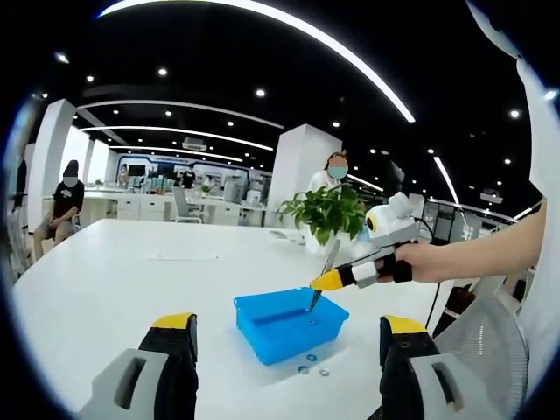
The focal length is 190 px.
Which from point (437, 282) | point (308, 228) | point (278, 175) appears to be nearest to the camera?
point (437, 282)

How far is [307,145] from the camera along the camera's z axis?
306.9 cm

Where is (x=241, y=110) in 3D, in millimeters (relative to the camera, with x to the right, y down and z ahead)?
(-952, -2310, 2995)

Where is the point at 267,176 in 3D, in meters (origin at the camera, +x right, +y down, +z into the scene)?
(-0.679, -1.531, 5.241)

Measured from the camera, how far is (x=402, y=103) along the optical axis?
155.3cm

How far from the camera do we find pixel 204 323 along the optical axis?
269 mm

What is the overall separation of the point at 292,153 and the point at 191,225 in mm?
2738

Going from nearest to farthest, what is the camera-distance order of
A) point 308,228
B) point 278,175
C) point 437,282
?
point 437,282 < point 308,228 < point 278,175

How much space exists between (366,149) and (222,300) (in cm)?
423.4

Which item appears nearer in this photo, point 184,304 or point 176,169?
point 184,304

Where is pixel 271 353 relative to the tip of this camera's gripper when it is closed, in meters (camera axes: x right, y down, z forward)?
(-0.029, 0.107, 0.089)

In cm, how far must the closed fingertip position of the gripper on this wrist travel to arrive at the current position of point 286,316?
25.2

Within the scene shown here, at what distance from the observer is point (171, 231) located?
76.5 cm

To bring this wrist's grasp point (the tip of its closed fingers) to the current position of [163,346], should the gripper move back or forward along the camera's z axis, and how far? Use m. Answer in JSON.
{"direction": "back", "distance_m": 0.059}

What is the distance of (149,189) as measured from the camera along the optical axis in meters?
3.93

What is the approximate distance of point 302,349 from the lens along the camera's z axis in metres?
0.24

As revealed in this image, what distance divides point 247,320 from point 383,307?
362 millimetres

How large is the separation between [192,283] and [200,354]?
22.2 cm

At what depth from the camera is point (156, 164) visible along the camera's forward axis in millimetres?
4133

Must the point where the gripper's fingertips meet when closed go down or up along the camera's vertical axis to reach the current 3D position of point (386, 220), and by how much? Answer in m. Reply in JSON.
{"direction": "up", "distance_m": 0.071}

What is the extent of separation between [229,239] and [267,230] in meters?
0.40

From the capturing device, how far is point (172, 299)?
0.992 feet

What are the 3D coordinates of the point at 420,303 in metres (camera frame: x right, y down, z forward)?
(0.402, 0.231, 0.433)

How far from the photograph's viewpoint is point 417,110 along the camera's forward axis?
173.2 cm

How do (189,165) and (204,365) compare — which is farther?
(189,165)

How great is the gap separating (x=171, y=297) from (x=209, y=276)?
0.480 ft

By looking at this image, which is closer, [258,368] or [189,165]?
[258,368]
